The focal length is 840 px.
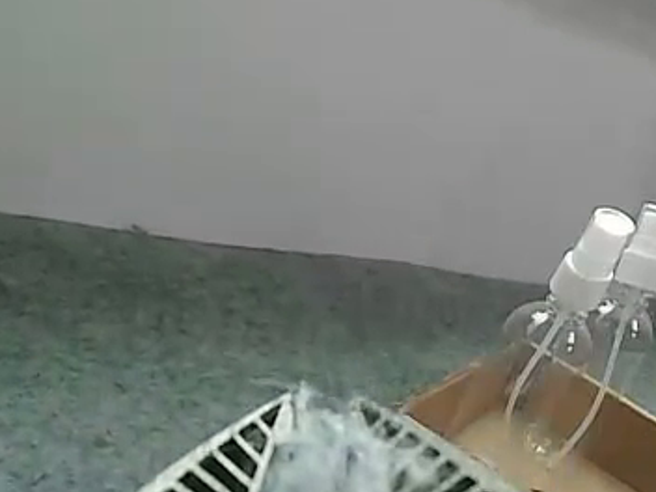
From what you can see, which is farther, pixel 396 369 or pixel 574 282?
pixel 396 369

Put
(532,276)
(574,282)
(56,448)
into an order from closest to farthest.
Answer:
(56,448) < (574,282) < (532,276)

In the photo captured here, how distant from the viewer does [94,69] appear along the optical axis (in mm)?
450

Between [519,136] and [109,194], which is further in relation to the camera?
[519,136]

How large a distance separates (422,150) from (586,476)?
0.235 m

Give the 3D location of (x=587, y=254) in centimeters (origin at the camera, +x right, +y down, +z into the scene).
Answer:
(10.9, 0.4, 34.9)

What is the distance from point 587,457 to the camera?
454 mm

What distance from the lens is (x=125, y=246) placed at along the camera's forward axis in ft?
1.602

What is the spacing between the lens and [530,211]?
63.4cm

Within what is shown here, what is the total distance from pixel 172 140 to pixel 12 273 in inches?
4.73

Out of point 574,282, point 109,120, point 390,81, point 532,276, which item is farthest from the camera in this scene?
point 532,276

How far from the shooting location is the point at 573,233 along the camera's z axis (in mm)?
665

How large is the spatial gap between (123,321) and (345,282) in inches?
7.11

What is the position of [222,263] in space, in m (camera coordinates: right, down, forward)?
(-0.064, 0.011, 0.516)

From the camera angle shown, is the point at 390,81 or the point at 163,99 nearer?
the point at 163,99

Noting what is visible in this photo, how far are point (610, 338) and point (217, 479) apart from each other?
340 mm

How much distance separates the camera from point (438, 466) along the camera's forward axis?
0.366 ft

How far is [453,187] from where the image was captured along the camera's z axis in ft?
1.935

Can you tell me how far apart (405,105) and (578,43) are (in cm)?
12.8

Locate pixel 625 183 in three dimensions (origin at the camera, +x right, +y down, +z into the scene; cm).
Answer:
(23.3, -4.9, 65.9)

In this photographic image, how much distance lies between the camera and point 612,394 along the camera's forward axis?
17.39 inches

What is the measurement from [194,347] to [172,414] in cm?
6.0

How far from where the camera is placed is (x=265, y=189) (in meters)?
0.530
